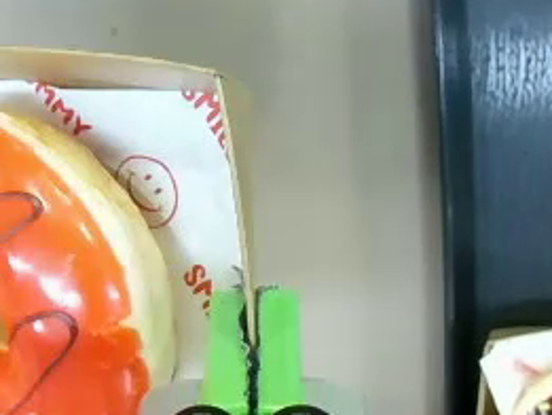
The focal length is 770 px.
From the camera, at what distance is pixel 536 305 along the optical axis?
362mm

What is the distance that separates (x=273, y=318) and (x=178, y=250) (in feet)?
0.124

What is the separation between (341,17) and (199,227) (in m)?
0.204

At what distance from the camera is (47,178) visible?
150mm

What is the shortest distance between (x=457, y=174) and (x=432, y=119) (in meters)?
0.030

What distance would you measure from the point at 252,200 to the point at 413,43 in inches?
4.21

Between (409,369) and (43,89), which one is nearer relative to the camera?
(43,89)

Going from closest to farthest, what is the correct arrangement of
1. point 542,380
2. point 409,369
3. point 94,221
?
point 94,221 < point 542,380 < point 409,369

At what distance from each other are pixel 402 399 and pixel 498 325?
0.210ft

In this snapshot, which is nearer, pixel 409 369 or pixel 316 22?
pixel 316 22

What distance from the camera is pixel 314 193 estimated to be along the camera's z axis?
0.362 m

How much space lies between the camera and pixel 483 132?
34.2cm

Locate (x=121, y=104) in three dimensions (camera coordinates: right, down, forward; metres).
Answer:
(-0.032, -0.021, 0.156)

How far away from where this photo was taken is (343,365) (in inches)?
15.19

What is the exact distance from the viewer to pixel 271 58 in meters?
0.346

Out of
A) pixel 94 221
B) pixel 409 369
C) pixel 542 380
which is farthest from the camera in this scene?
pixel 409 369

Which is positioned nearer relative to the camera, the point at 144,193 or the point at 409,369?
the point at 144,193

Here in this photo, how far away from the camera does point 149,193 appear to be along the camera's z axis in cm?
16.1

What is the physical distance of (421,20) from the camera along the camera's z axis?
0.337 m

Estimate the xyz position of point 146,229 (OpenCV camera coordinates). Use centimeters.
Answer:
(-2.7, 0.5, 16.1)

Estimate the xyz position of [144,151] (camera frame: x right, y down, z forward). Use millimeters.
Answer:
(-27, -12, 159)

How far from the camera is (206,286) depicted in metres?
0.166

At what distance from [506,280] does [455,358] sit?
0.148 ft
